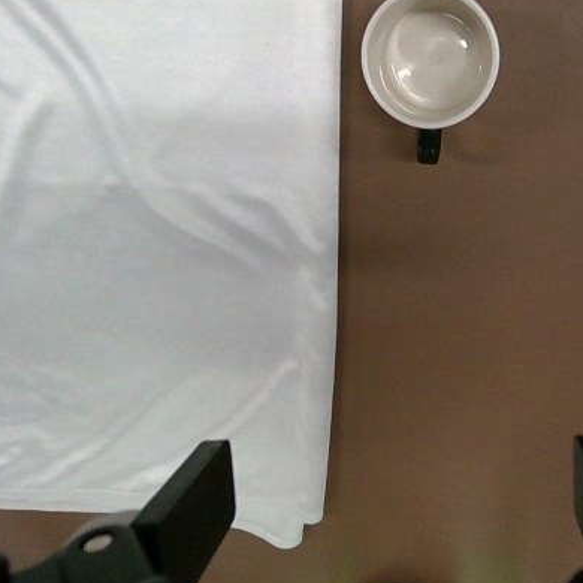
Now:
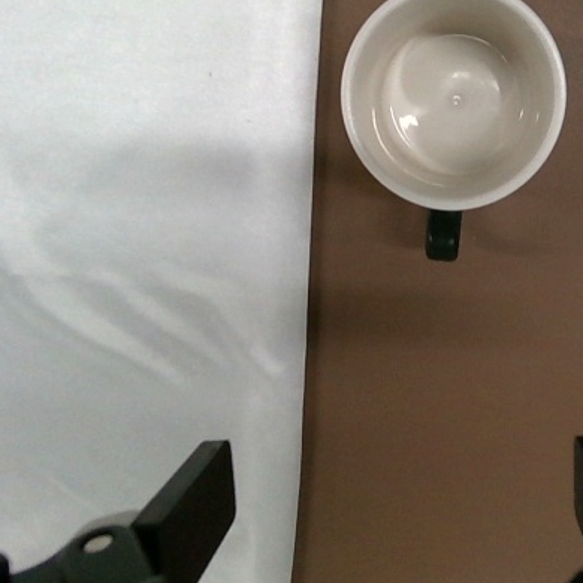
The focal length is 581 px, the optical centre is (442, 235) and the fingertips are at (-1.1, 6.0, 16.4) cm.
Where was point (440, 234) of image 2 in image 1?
[426, 145]
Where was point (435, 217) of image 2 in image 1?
[422, 134]
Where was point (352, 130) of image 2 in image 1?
[368, 81]
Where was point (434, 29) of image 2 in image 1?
[419, 9]
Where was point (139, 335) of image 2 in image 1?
[223, 229]
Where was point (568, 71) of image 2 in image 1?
[511, 34]
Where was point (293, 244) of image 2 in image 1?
[328, 160]
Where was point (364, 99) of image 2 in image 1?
[374, 59]
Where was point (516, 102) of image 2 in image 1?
[476, 57]
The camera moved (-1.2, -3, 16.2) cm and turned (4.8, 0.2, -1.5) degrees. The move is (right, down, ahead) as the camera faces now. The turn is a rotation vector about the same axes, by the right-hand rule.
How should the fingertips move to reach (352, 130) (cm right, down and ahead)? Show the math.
In image 1: (368, 81)
Lens distortion: small, but there's too little parallax to triangulate reliably
Estimated depth ≈ 24.8 cm
Right of the camera = (x − centre x) × depth ÷ focal length = (352 − 442) × 24.8 ÷ 581 = -3.8 cm
Down from the camera = (y − centre y) × depth ÷ focal length = (130 − 235) × 24.8 ÷ 581 = -4.5 cm
Offset = (right, down, depth) − fingertips = (-3.8, -4.5, 24.8) − (-1.1, 6.0, 16.4) = (-2.7, -10.5, 8.4) cm
Would closing now pinch that exact spot? no
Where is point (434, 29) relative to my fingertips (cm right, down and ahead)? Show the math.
In image 1: (419, 9)
Lens distortion: small
Without the rotation = (419, 9) rotated by (-4.8, -0.2, 1.5) degrees = (423, 63)
Disparity in y = 63 − 29 = 34 px
Pixels from centre = 63 − 235 = -172 px
Depth = (focal length × move down − pixels from centre × move ahead) ÷ disparity = (581 × (-3) − (-172) × 16.2) ÷ 34 = (-1743 − (-2786.4)) ÷ 34 = 1043.4 ÷ 34 = 30.7 cm
Right of the camera = (x − centre x) × depth ÷ focal length = (434 − 442) × 30.7 ÷ 581 = -0.4 cm
Down from the camera = (y − centre y) × depth ÷ focal length = (29 − 235) × 30.7 ÷ 581 = -10.9 cm
Offset = (right, down, depth) − fingertips = (-0.4, -10.9, 30.7) − (-1.1, 6.0, 16.4) = (0.7, -16.9, 14.3) cm
Would closing now pinch that exact spot? no
